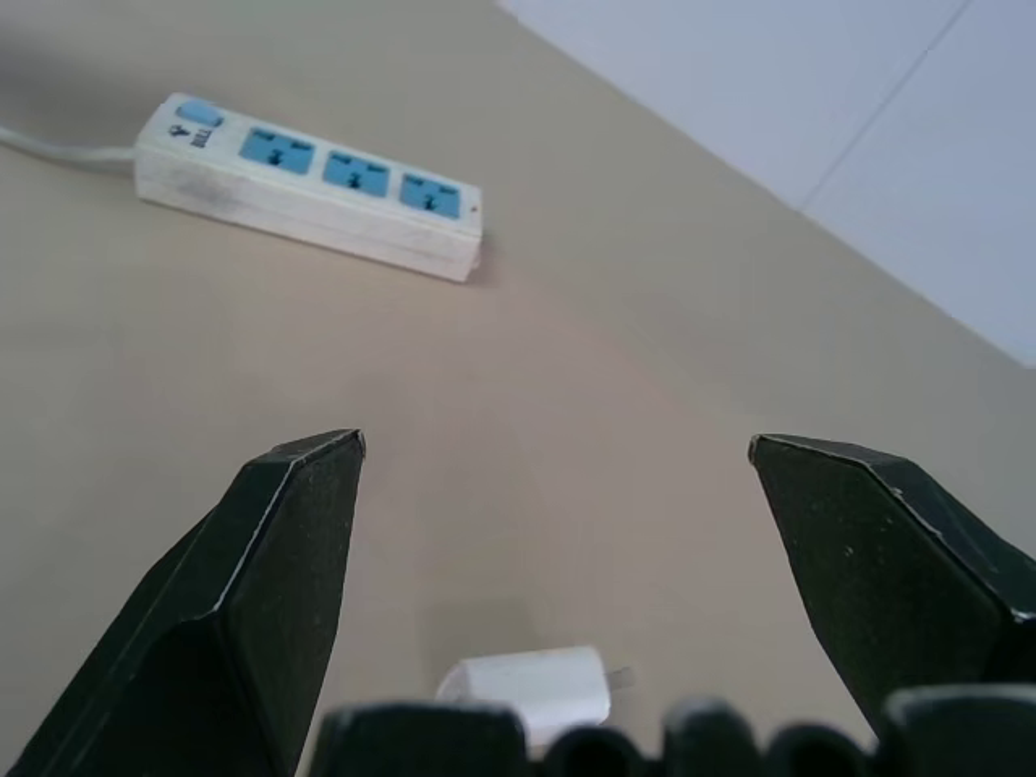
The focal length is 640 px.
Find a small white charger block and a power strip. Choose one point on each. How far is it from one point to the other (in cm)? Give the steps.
Small white charger block: at (556, 688), depth ≈ 19.9 cm
Power strip: at (217, 162), depth ≈ 31.4 cm
Difference across the image ≈ 26.0 cm
Depth difference = 31.4 - 19.9 = 11.5 cm
Distance = √(difference across the image² + depth difference²) = √(26.0² + 11.5²) = 28.4 cm
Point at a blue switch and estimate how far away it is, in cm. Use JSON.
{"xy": [199, 112], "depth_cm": 33.1}
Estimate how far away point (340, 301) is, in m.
0.331
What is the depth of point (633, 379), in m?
0.383
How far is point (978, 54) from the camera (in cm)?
51.9
